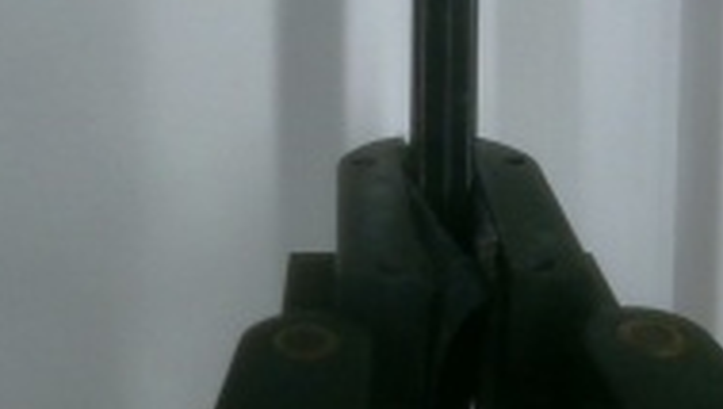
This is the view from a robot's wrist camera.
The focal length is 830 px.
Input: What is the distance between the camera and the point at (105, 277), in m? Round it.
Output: Around 0.28 m
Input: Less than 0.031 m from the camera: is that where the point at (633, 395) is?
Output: No
